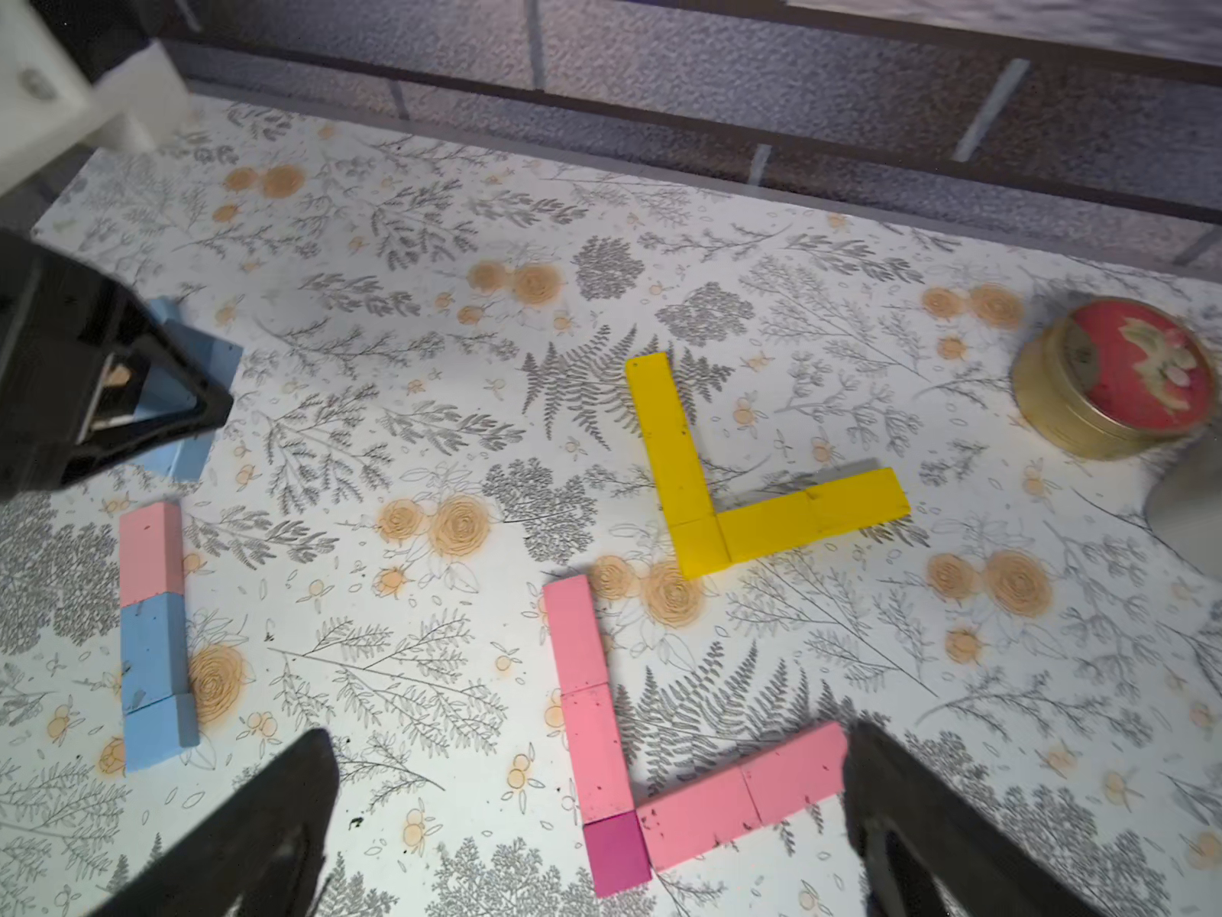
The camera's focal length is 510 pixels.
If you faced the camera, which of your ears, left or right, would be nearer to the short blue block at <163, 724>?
right

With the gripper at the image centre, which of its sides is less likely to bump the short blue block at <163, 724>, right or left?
right

